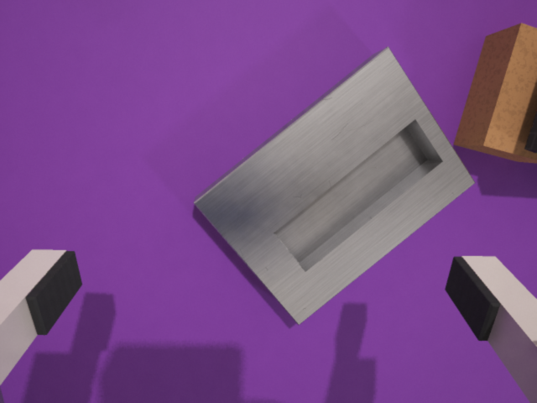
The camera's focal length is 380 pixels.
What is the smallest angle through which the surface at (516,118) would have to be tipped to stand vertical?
90 deg
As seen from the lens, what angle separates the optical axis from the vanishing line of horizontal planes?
77 deg
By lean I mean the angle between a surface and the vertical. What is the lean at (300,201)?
90 deg
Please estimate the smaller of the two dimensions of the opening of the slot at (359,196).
2.1 cm
